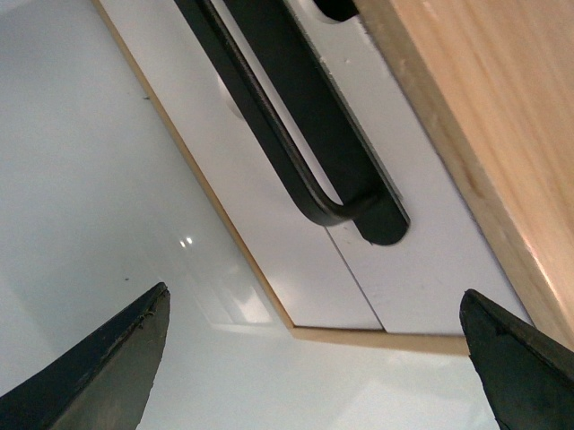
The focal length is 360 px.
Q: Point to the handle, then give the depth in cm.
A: column 296, row 117, 14.8 cm
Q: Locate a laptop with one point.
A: No laptop in view, so I can't say.
